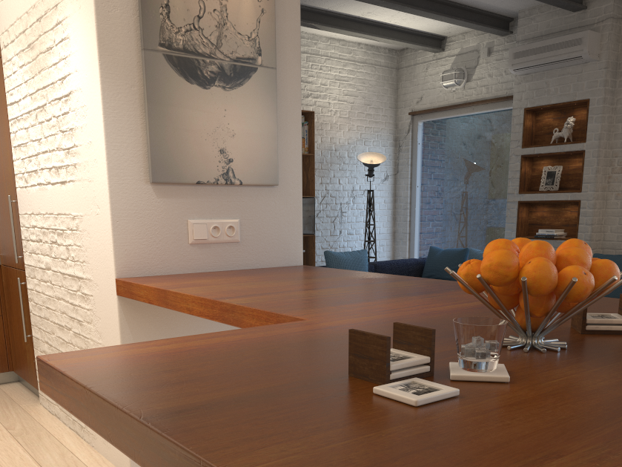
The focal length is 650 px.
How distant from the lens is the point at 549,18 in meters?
6.51

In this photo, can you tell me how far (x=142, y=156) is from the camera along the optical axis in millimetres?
2857

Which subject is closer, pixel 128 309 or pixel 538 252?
pixel 538 252

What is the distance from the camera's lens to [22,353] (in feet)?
13.9

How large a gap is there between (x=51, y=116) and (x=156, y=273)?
998 millimetres

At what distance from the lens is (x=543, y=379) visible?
1.06m

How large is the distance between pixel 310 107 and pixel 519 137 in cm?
227

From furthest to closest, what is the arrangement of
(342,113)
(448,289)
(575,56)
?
1. (342,113)
2. (575,56)
3. (448,289)

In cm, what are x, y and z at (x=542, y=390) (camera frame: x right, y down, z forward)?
(37, 24, 99)

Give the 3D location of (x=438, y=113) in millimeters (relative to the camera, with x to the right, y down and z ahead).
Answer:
(1468, -1345, 7861)

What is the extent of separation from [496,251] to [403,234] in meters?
7.09

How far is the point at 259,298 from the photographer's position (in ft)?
6.94

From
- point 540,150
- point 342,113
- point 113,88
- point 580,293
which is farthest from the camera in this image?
point 342,113

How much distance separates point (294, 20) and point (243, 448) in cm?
285

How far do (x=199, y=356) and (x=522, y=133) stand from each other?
19.8 feet

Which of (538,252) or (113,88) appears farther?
(113,88)

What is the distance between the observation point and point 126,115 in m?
2.82

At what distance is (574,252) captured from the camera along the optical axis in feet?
4.11

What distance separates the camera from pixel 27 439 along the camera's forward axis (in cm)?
335

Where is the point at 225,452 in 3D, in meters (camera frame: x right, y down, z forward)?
(-0.10, 0.26, 0.74)

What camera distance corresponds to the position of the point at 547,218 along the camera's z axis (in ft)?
21.8

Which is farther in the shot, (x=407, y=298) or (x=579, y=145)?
(x=579, y=145)

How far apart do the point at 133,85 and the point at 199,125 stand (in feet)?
1.02
